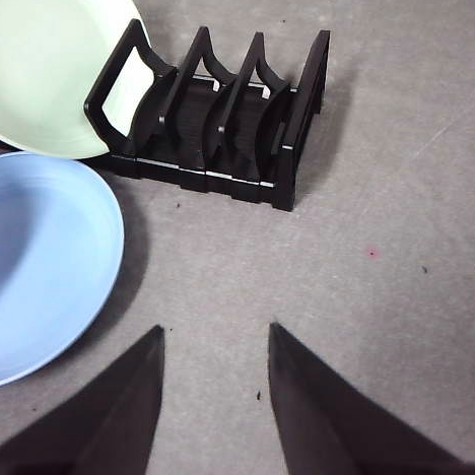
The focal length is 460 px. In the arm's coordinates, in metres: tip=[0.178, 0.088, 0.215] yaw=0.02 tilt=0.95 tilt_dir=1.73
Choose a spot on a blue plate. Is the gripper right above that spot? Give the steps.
Blue plate: pixel (1, 266)
Where the gripper would land: (273, 445)
Gap right in the picture ≈ -0.206 m
Gap up in the picture ≈ 0.130 m
Picture right, in the arm's axes = (cos(yaw), sin(yaw)) = (cos(0.02), sin(0.02)) = (1.000, 0.020)
Picture up, in the arm's axes = (-sin(yaw), cos(yaw)) = (-0.020, 1.000)
Move = gap right × picture right + gap up × picture up = -0.206 × (1.000, 0.020) + 0.130 × (-0.020, 1.000) = (-0.209, 0.126) m
Target = tip + move = (0.178, 0.088) + (-0.209, 0.126) = (-0.031, 0.214) m
Length of the move = √((-0.209)² + 0.126²) = 0.244 m
Lined up (within 0.02 m)? 0.244 ≥ 0.02, so no
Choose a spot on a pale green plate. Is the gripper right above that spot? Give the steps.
Pale green plate: pixel (17, 56)
Where the gripper would land: (273, 445)
Gap right in the picture ≈ -0.182 m
Gap up in the picture ≈ 0.278 m
Picture right, in the arm's axes = (cos(yaw), sin(yaw)) = (cos(0.02), sin(0.02)) = (1.000, 0.020)
Picture up, in the arm's axes = (-sin(yaw), cos(yaw)) = (-0.020, 1.000)
Move = gap right × picture right + gap up × picture up = -0.182 × (1.000, 0.020) + 0.278 × (-0.020, 1.000) = (-0.188, 0.274) m
Target = tip + move = (0.178, 0.088) + (-0.188, 0.274) = (-0.010, 0.362) m
Length of the move = √((-0.188)² + 0.274²) = 0.332 m
Lined up (within 0.02 m)? 0.332 ≥ 0.02, so no
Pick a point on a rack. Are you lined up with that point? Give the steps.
Rack: pixel (222, 132)
Where the gripper would land: (273, 445)
Gap right in the picture ≈ -0.017 m
Gap up in the picture ≈ 0.188 m
Picture right, in the arm's axes = (cos(yaw), sin(yaw)) = (cos(0.02), sin(0.02)) = (1.000, 0.020)
Picture up, in the arm's axes = (-sin(yaw), cos(yaw)) = (-0.020, 1.000)
Move = gap right × picture right + gap up × picture up = -0.017 × (1.000, 0.020) + 0.188 × (-0.020, 1.000) = (-0.021, 0.188) m
Target = tip + move = (0.178, 0.088) + (-0.021, 0.188) = (0.157, 0.276) m
Length of the move = √((-0.021)² + 0.188²) = 0.189 m
Lined up (within 0.02 m)? 0.189 ≥ 0.02, so no
